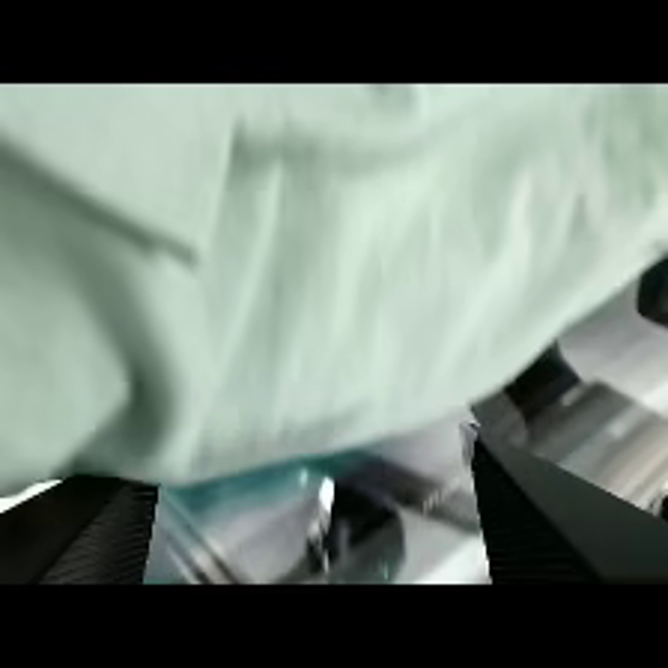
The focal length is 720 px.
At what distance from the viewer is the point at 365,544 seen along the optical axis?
31.5 cm

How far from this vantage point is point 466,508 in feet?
1.184

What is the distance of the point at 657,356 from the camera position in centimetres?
46.4

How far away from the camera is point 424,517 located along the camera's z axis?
1.115 feet
